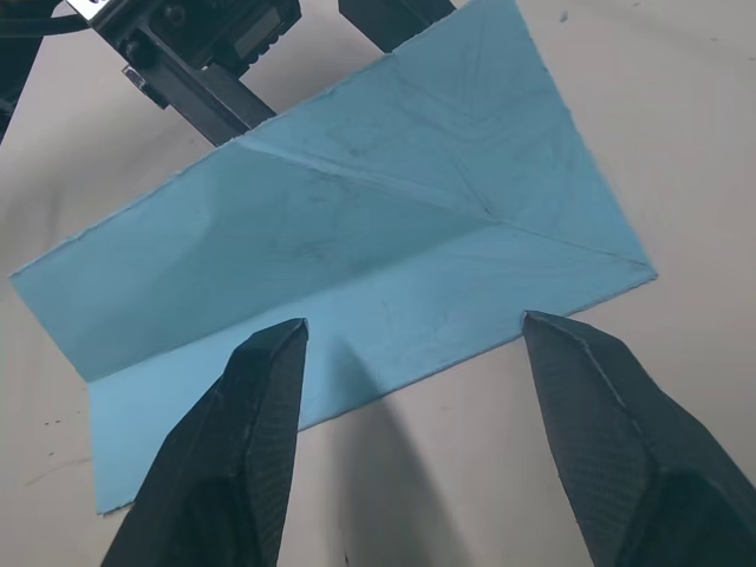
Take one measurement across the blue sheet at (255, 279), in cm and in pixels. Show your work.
Actual size: about 14.6 cm
Edge pixels: (73, 362), (577, 133)
Size in pixels = sqrt((577 - 73)^2 + (362 - 133)^2) = 554 px
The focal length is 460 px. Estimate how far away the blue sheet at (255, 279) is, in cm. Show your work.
Distance from the camera = focal length * actual size / size in pixels = 460 * 14.6 / 554 = 12.1 cm
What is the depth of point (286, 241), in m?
0.122
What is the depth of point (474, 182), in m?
0.116
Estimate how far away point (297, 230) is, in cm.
12.2
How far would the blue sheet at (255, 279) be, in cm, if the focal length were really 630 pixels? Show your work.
Distance from the camera = focal length * actual size / size in pixels = 630 * 14.6 / 554 = 16.6 cm
